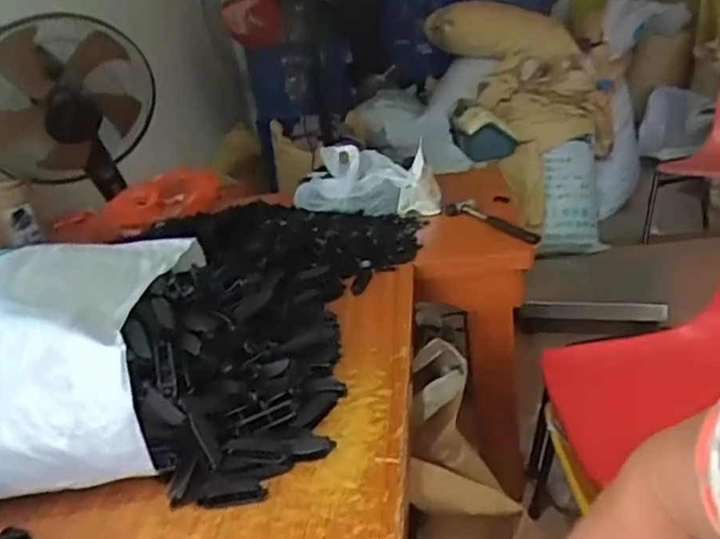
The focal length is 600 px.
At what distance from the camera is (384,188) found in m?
1.214

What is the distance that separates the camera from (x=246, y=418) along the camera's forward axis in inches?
25.86

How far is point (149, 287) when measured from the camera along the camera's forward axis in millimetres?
746

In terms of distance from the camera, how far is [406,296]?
0.915 metres

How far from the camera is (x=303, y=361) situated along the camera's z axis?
29.56 inches

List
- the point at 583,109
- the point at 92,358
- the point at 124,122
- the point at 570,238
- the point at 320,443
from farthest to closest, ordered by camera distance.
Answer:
the point at 583,109, the point at 570,238, the point at 124,122, the point at 320,443, the point at 92,358

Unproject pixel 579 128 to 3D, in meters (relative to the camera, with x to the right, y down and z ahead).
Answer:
(0.890, -0.574, 2.444)

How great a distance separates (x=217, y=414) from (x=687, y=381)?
74.7 cm

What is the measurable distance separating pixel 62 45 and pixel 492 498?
4.156ft

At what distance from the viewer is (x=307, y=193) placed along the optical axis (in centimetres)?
124.9

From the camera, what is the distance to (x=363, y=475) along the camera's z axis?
0.595 metres

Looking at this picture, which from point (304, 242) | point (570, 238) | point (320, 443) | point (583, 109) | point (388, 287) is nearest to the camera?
point (320, 443)

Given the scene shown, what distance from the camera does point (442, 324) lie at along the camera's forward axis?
186.0cm

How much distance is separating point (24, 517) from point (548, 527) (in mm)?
940

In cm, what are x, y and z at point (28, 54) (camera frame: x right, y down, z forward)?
(-71.4, -46.4, 130.4)

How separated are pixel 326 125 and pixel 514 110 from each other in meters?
0.743

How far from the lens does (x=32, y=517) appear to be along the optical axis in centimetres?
61.7

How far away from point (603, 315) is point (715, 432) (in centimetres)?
146.0

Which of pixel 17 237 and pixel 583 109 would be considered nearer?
pixel 17 237

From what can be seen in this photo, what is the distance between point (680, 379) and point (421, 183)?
588 millimetres

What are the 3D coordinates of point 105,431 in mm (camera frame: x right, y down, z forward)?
(-242, 154, 574)

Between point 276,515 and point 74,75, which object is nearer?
point 276,515
